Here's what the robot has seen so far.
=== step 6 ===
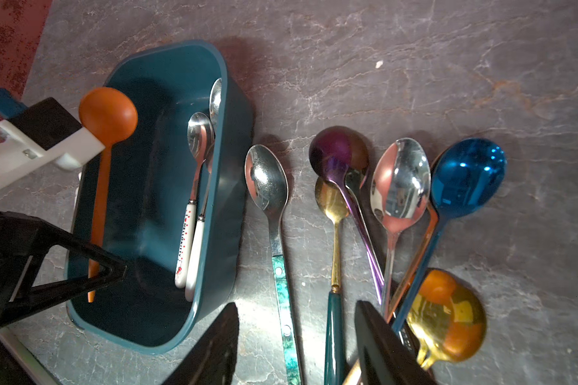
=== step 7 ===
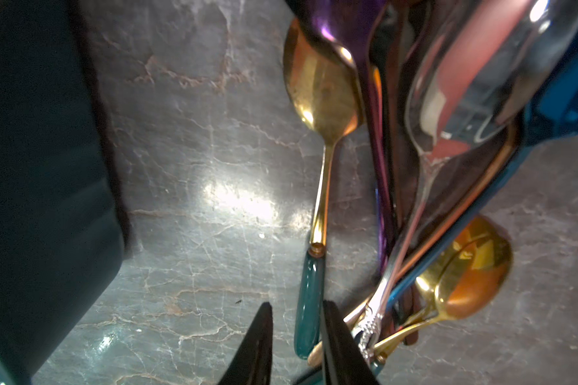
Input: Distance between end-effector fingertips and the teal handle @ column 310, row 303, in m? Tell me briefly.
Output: approx 0.031 m
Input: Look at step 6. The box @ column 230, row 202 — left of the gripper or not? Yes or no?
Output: yes
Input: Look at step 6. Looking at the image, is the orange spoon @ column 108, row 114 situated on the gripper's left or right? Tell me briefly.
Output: Should be left.
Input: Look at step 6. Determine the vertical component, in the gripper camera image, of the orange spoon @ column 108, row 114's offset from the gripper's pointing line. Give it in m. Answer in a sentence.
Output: The orange spoon @ column 108, row 114 is 0.056 m up.
